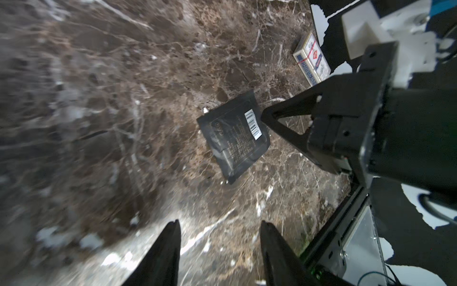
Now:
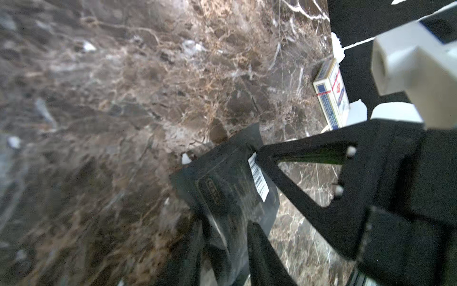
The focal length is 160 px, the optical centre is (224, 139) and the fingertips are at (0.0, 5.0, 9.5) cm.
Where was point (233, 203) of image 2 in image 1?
[231, 136]
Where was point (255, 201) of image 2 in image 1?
[249, 138]
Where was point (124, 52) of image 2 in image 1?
[168, 56]
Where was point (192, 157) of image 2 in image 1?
[209, 109]
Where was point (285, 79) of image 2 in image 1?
[267, 55]
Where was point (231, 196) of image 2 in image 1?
[230, 132]
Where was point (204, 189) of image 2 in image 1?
[214, 127]
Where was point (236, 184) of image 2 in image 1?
[235, 127]
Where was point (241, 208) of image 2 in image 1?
[236, 139]
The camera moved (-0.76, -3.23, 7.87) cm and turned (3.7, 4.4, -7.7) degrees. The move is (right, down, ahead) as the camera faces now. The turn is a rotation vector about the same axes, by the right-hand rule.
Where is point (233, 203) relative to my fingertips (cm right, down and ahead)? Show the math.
Match in image 1: (231, 136)
Lens distortion: small, but non-square pixels can throw off triangulation
Depth ≈ 10.8 cm
Right of the camera ≈ 0.6 cm
Down from the camera ≈ 4.1 cm
From the fingertips = (right, down, depth) − fingertips = (0.6, 4.1, 10.8) − (0.0, 5.0, 9.5) = (0.6, -0.9, 1.3) cm
Would the fingertips close on that exact spot? no
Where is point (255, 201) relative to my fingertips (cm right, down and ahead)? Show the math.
Match in image 1: (249, 138)
Lens distortion: small, but non-square pixels can throw off triangulation
Depth ≈ 12.2 cm
Right of the camera ≈ 2.4 cm
Down from the camera ≈ 4.4 cm
From the fingertips = (right, down, depth) − fingertips = (2.4, 4.4, 12.2) − (0.0, 5.0, 9.5) = (2.4, -0.6, 2.7) cm
Would the fingertips close on that exact spot? no
